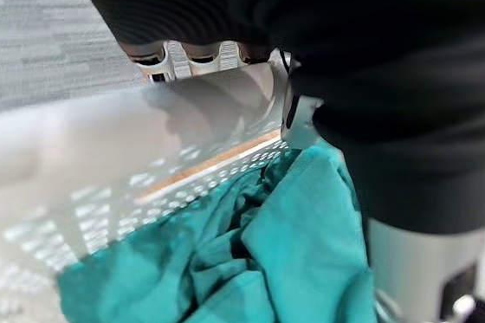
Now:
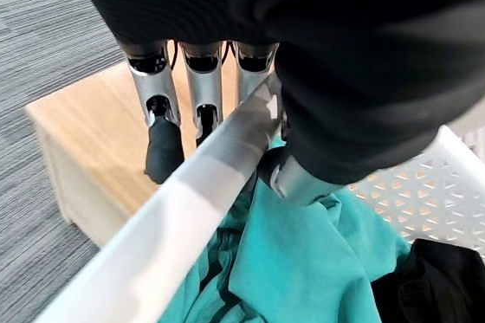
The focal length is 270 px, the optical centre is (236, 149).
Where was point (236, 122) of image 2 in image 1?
moved
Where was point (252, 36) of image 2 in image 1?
on the gripper
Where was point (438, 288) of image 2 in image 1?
out of view
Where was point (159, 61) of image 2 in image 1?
on the gripper
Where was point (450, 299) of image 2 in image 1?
out of view
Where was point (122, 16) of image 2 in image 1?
on the gripper
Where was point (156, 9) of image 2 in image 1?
on the gripper
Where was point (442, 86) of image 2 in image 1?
on the gripper
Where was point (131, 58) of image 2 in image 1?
on the gripper
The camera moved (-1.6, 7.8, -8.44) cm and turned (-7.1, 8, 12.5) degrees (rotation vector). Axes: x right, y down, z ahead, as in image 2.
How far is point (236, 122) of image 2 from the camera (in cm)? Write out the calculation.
Match in image 1: it moved, so can't triangulate
Depth ~ 10.7 cm
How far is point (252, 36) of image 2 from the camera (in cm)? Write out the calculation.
Match in image 1: it moves with the camera, so can't triangulate
Depth ~ 7.7 cm
